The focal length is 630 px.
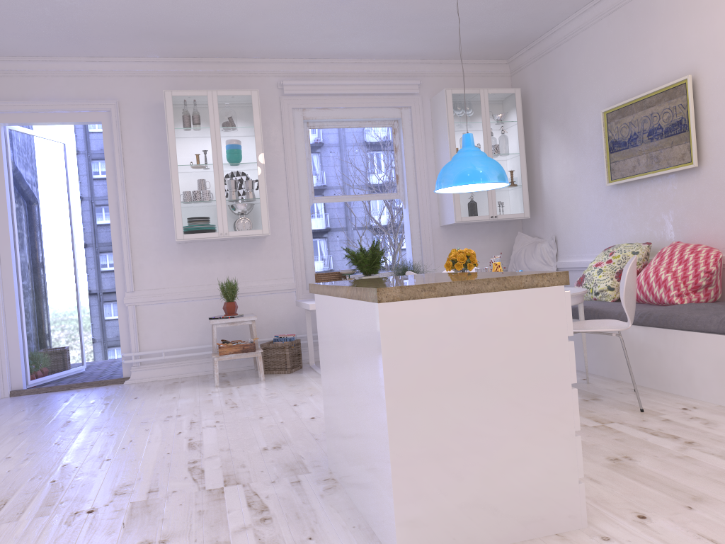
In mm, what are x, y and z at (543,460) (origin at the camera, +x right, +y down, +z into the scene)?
(581, 606, 2016)

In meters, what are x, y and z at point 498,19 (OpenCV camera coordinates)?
(1.18, -2.19, 5.45)

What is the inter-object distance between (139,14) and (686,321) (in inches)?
171

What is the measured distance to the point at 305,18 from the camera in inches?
200

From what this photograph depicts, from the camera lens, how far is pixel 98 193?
28.8 ft

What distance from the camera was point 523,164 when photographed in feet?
20.7

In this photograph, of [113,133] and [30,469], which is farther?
[113,133]

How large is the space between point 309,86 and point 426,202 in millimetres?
1637

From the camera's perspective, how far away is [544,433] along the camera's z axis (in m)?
2.02

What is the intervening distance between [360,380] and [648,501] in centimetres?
111

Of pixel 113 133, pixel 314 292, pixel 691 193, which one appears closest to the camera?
pixel 314 292

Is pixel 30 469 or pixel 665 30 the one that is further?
pixel 665 30

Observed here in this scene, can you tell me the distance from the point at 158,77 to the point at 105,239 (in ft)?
12.2

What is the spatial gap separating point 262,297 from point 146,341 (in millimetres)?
1128

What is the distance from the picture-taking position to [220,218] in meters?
5.54

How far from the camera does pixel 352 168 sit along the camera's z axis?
6.41 meters

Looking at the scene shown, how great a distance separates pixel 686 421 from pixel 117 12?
15.2ft

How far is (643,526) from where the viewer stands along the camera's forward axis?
203 centimetres

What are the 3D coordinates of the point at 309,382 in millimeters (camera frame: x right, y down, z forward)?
(-429, 883, 5038)

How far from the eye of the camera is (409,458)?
6.23 feet

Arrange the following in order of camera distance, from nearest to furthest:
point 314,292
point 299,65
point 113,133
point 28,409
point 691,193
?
point 314,292, point 691,193, point 28,409, point 113,133, point 299,65

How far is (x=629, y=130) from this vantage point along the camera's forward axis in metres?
4.91

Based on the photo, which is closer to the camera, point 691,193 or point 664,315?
point 664,315
